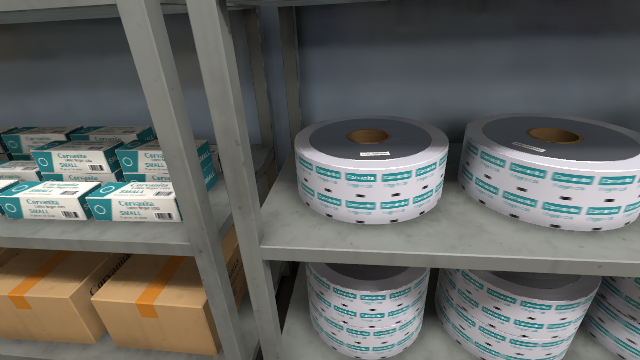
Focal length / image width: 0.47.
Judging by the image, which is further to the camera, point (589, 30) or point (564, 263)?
point (589, 30)

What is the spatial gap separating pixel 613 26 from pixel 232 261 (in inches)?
41.79

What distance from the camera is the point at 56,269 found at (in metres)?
0.796

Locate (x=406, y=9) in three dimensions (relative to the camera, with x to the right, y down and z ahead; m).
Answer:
(0.204, -0.403, 0.740)

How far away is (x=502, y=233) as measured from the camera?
508mm

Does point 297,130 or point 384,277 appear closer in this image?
point 384,277

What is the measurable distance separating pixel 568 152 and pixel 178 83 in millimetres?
611

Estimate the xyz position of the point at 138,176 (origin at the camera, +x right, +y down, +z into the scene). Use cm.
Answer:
(-38.7, -0.7, 66.6)

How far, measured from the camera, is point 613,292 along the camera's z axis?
2.235 feet

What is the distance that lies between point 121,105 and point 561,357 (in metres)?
1.313

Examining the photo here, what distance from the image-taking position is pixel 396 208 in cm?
53.2

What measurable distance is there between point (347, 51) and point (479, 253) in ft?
1.881

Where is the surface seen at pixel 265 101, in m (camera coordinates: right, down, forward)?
(-0.145, -0.209, 0.835)

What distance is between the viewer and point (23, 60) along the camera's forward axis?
0.916 m

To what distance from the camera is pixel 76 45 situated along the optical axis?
2.875 ft

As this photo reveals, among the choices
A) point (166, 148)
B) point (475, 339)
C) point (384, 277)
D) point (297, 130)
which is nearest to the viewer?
point (166, 148)

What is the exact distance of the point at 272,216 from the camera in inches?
23.03

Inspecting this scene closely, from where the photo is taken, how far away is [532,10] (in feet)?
2.332

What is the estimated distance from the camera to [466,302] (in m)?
0.684

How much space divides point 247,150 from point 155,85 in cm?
14.1

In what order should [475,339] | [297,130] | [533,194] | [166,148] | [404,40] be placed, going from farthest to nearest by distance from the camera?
[297,130], [404,40], [475,339], [533,194], [166,148]

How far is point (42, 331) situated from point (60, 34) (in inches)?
31.04
